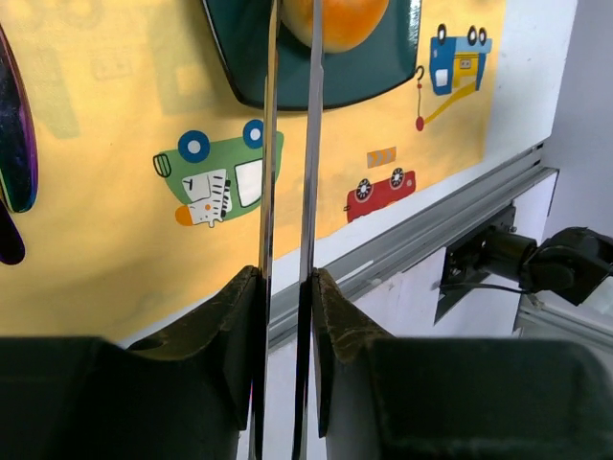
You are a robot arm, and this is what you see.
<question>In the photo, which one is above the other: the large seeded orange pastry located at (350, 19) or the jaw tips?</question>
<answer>the large seeded orange pastry located at (350, 19)</answer>
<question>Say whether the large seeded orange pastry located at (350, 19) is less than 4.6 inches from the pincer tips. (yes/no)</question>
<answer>no</answer>
